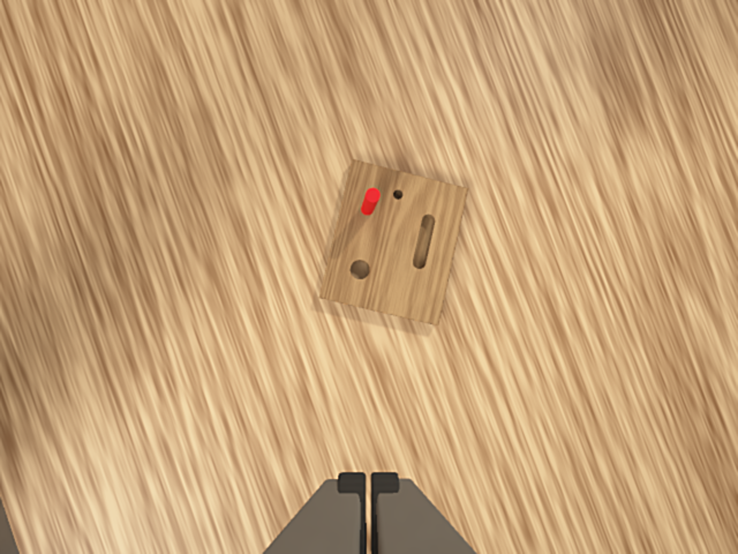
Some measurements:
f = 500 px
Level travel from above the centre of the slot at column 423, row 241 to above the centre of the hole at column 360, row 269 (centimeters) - 4 centimeters
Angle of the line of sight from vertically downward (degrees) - 6 deg
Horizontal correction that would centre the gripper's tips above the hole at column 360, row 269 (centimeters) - 7 centimeters
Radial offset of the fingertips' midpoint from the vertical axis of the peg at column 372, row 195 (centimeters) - 11 centimeters
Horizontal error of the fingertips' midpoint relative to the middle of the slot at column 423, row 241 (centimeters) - 10 centimeters
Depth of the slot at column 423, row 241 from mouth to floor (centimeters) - 1 centimeter
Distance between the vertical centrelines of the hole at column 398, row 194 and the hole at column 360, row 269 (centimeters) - 5 centimeters
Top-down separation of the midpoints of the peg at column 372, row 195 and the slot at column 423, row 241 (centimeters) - 4 centimeters
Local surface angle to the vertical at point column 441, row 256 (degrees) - 90 deg
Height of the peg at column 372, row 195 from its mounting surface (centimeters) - 4 centimeters
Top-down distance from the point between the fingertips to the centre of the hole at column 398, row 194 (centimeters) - 12 centimeters
